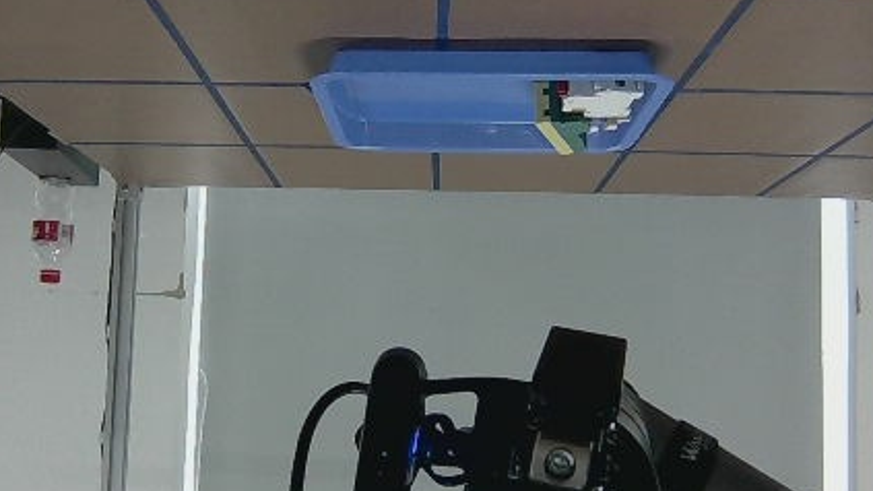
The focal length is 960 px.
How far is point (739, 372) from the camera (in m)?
2.436
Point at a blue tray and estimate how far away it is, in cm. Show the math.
Pixel: (386, 97)
Endpoints: (316, 99), (663, 102)
Apparent span = sqrt((663 - 316)**2 + (102 - 99)**2) = 347 px
Real span ~ 33.5 cm
Distance from the camera = focal length * real span / apparent span = 960 * 33.5 / 347 = 92.7 cm
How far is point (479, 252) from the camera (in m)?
2.519
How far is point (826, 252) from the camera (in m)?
2.437
